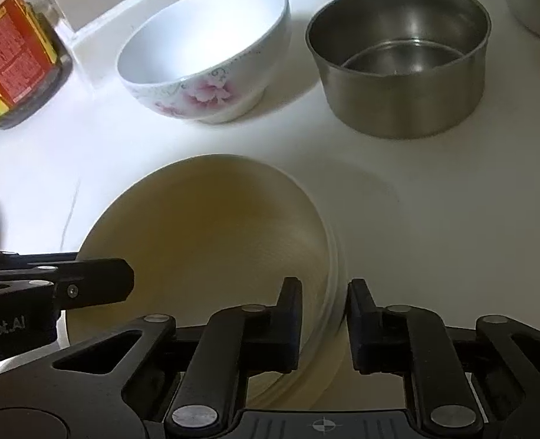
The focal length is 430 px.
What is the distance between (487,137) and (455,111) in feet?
0.079

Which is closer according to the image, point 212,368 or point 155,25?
point 212,368

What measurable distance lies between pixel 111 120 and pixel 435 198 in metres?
0.268

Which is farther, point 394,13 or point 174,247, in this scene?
point 394,13

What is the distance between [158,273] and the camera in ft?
0.622

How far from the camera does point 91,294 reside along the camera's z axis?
0.523ft

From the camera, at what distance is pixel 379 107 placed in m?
0.229

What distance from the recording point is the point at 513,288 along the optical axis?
17.5 cm

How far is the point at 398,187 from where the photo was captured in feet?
0.742

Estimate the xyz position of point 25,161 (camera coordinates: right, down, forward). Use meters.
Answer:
(-0.232, -0.049, 0.367)

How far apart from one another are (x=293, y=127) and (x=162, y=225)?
0.125 m

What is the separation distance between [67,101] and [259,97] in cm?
23.8

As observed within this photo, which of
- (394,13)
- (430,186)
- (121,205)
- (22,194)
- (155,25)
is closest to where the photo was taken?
(121,205)

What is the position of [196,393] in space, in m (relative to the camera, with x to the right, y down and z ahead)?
(-0.012, 0.028, 0.066)

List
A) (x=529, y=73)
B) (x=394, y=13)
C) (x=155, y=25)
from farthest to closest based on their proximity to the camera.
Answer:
(x=155, y=25) → (x=394, y=13) → (x=529, y=73)

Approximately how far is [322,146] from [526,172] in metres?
0.120

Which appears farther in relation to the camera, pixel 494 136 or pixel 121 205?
pixel 494 136

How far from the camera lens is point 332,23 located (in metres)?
0.268

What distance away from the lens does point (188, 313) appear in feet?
0.600

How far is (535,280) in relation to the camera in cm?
17.3

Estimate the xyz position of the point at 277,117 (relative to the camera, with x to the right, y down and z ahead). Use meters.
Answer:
(0.005, -0.068, 0.288)

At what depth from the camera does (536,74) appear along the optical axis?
24.2cm

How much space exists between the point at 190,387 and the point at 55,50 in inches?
19.29
